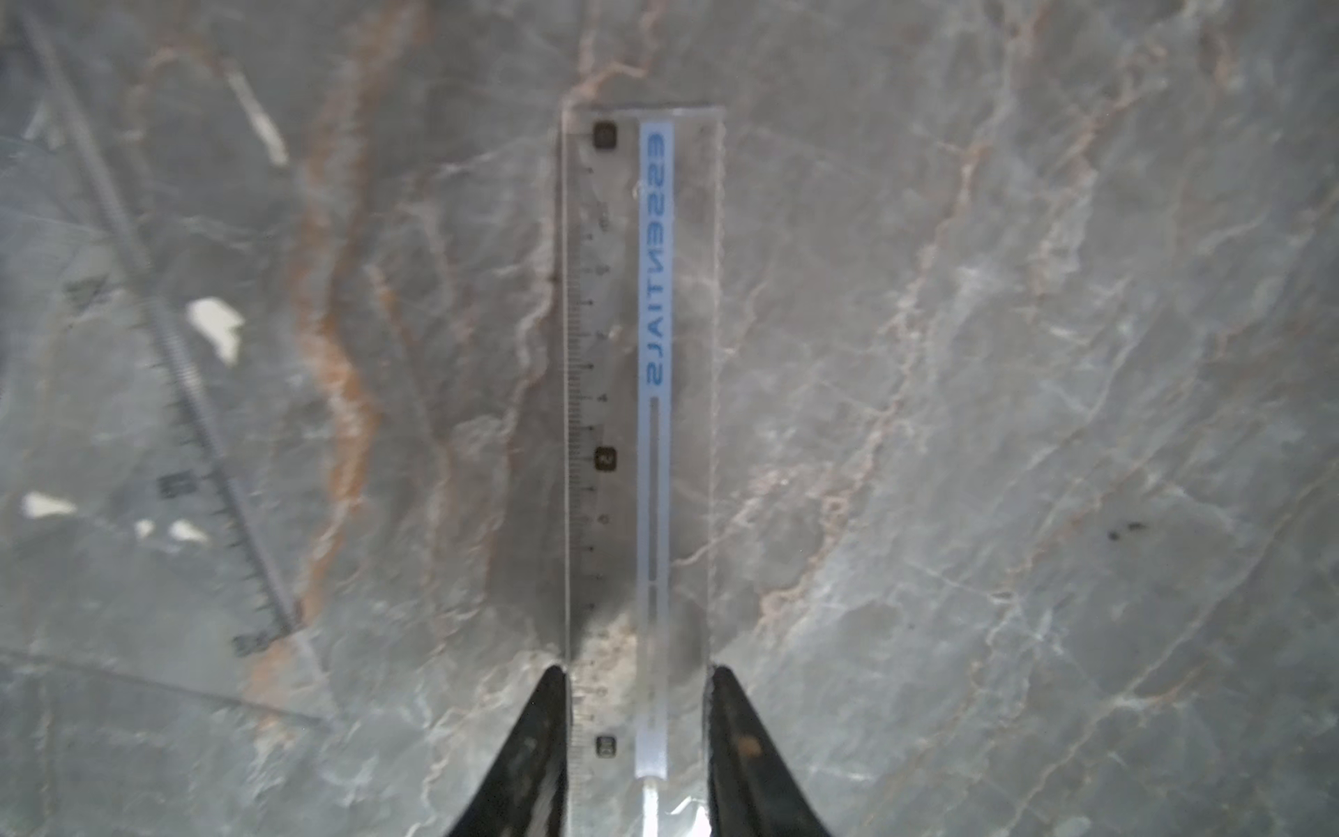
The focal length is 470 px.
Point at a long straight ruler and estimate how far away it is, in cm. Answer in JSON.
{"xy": [639, 158], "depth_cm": 8.3}
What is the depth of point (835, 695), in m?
0.113
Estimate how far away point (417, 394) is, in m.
0.091
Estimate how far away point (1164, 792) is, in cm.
12.5
